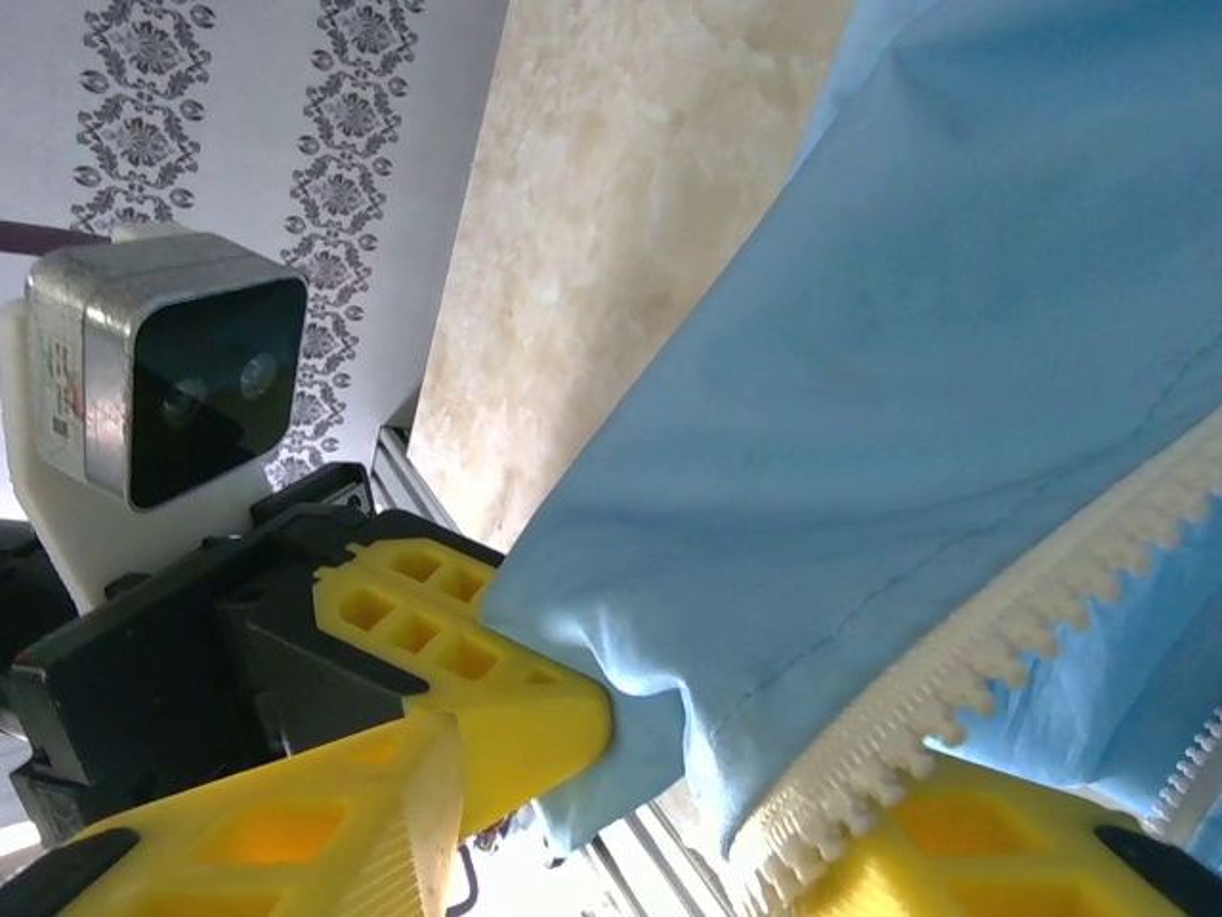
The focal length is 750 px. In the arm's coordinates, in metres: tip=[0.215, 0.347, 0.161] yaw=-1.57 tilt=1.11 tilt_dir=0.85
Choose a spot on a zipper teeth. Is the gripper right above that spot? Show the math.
Zipper teeth: pixel (1186, 791)
Spot straight below the gripper: (1120, 679)
Offset right in the image ≈ 0.006 m
Offset up in the image ≈ -0.024 m
Image right, in the arm's axes = (cos(yaw), sin(yaw)) = (cos(-1.57), sin(-1.57)) = (0.001, -1.000)
Image up, in the arm's axes = (-sin(yaw), cos(yaw)) = (1.000, 0.001)
Move = offset right · image right + offset up · image up = 0.006 · (0.001, -1.000) + (-0.024) · (1.000, 0.001) = (-0.024, -0.006) m
Target = tip + move = (0.215, 0.347) + (-0.024, -0.006) = (0.191, 0.341) m
Length of the move = √((-0.024)² + (-0.006)²) = 0.025 m
Lined up (within 0.02 m)? 0.025 ≥ 0.02, so no
